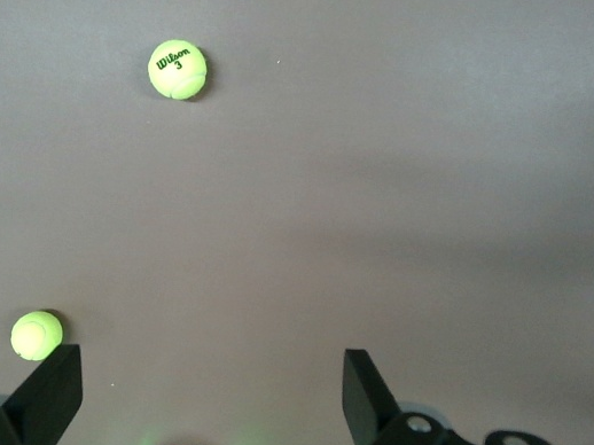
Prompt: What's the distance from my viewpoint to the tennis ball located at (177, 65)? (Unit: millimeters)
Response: 507 mm

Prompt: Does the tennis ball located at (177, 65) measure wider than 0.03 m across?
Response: yes

